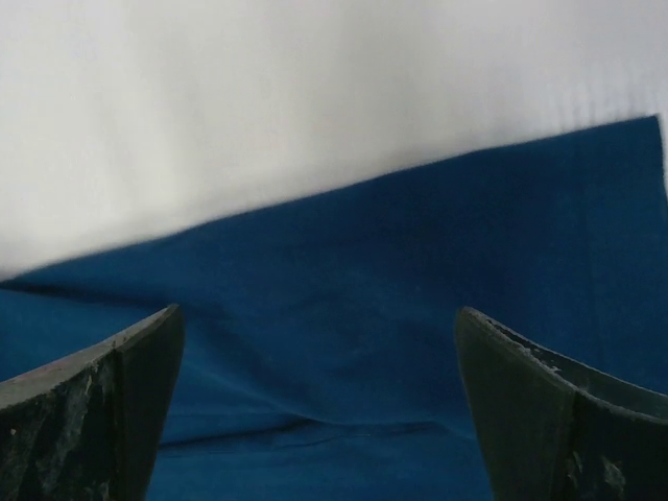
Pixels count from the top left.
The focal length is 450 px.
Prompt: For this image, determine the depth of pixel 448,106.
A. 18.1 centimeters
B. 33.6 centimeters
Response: A.

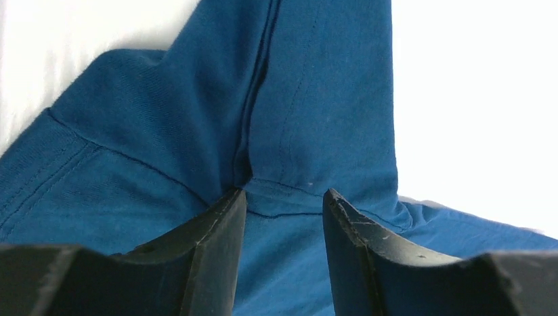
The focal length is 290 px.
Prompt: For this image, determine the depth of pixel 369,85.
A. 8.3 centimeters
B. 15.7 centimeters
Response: B.

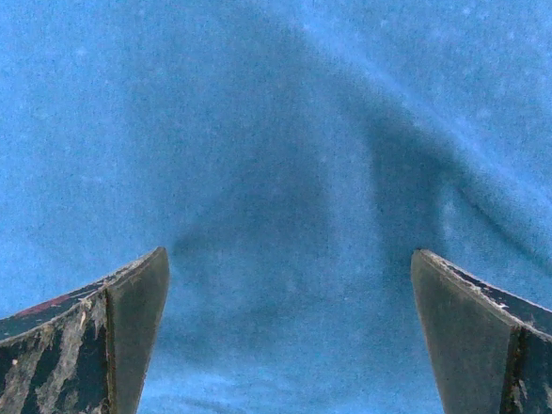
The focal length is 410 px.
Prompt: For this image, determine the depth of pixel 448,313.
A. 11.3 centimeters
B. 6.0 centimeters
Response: A.

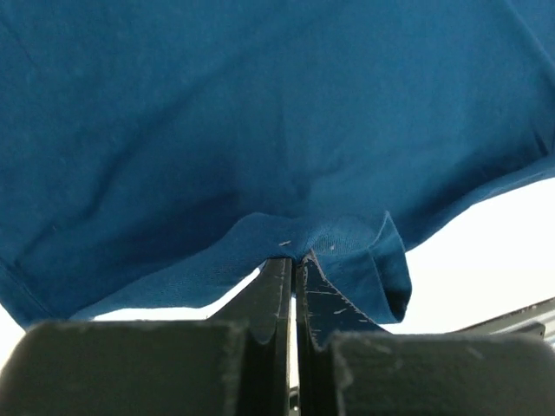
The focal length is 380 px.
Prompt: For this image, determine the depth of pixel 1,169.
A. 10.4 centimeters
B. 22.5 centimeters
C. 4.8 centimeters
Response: B.

